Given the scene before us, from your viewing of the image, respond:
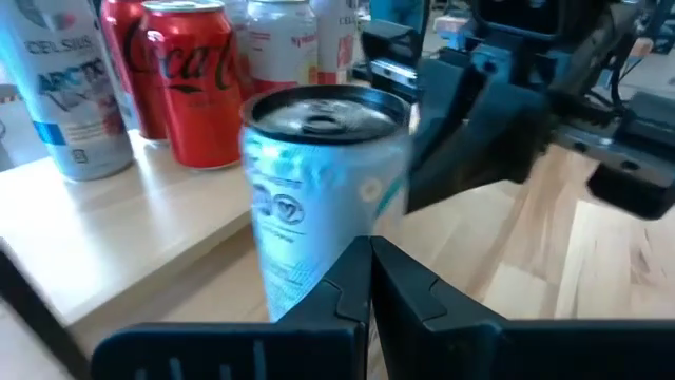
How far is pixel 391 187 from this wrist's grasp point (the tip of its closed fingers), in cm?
2.2

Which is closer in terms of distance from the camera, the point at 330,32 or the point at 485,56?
the point at 485,56

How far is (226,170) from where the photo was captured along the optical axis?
291mm

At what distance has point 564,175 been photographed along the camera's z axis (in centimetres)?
39.4

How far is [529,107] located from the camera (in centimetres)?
14.8

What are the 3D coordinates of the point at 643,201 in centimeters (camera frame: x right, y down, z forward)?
(14.3, 0.4, 15.8)

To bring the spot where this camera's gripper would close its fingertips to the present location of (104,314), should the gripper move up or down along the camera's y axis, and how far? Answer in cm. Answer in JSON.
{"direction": "down", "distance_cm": 4.5}

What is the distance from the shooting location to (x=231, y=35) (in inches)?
9.68

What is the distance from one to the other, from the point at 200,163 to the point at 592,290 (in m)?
0.319

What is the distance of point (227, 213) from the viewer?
0.244 metres

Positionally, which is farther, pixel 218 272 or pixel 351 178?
pixel 218 272

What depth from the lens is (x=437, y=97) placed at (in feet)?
0.576

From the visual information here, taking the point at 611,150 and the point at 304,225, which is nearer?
the point at 304,225

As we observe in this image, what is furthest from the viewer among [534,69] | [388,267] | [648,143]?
[534,69]

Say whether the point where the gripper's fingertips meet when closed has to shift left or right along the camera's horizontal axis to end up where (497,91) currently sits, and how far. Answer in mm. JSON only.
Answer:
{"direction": "right", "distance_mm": 63}

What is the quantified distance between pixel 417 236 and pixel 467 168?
0.462 feet

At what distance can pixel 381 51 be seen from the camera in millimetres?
223

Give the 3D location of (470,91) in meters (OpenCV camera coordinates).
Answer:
(0.069, -0.054, 0.180)

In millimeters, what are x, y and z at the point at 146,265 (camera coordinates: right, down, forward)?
(-114, 43, 200)

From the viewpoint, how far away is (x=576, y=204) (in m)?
0.346

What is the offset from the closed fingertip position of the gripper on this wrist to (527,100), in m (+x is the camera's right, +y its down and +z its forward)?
(0.072, -0.060, 0.039)

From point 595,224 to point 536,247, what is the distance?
0.265 ft

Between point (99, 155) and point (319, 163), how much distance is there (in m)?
0.249

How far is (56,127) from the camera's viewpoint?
0.241 m

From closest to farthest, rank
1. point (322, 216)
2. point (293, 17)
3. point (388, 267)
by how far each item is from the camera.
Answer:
point (388, 267) → point (322, 216) → point (293, 17)

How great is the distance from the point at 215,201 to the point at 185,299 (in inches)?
2.83

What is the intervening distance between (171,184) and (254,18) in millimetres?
154
